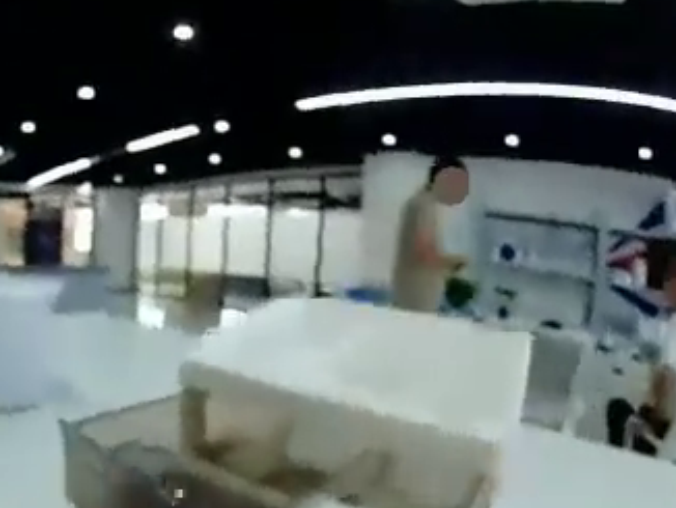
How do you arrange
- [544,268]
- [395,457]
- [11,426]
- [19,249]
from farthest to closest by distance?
[19,249], [544,268], [11,426], [395,457]

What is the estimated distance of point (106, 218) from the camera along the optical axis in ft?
19.015

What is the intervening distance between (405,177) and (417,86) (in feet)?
6.166

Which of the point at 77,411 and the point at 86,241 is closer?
the point at 77,411

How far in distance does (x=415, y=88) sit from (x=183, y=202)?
3930 mm

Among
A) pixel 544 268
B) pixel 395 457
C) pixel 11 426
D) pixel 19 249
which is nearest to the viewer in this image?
pixel 395 457

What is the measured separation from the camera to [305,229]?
18.525ft

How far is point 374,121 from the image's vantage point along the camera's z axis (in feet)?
15.143

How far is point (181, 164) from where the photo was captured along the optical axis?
5824mm

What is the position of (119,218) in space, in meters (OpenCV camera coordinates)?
(-3.139, -0.617, 5.886)

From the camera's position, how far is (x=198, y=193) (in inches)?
237.38

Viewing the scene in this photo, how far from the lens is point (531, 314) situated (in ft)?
14.804

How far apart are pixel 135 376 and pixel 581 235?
4.646 meters

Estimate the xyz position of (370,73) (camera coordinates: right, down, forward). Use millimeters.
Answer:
(326, -1471, 3388)

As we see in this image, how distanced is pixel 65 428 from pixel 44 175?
667.0cm

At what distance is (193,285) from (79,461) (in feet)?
19.864

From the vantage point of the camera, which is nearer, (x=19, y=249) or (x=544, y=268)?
(x=544, y=268)

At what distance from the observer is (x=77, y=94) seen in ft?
11.416

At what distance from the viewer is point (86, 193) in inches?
225.15

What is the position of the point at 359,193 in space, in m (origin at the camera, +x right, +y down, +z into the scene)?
(0.285, -0.746, 5.446)

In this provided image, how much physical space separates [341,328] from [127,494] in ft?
0.700

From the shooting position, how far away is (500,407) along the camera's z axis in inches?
8.86
